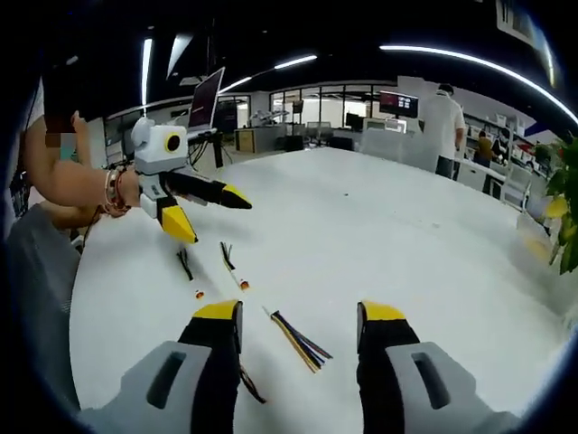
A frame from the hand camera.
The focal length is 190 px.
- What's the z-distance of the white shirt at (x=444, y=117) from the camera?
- 55.8 in.
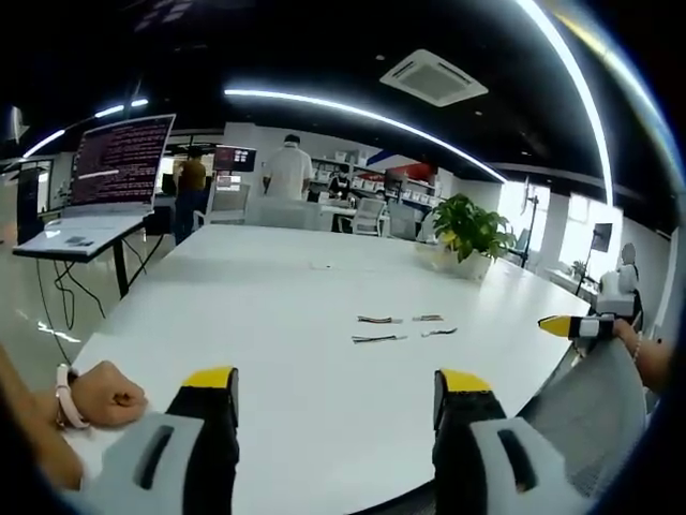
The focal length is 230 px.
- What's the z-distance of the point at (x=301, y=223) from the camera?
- 49.9 in.
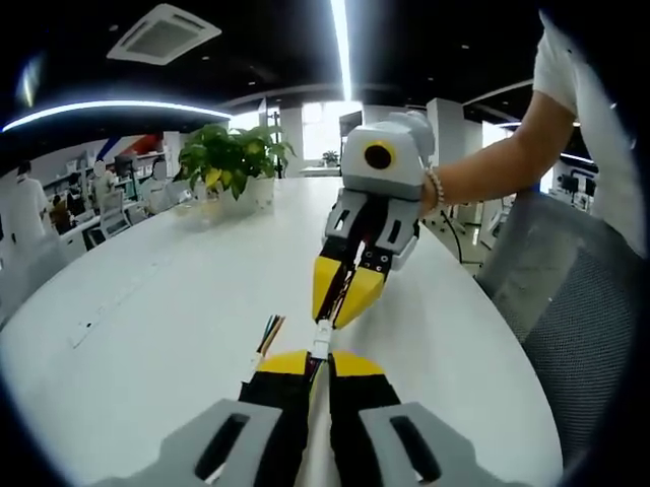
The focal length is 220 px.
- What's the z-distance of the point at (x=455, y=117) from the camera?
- 137.8 in.
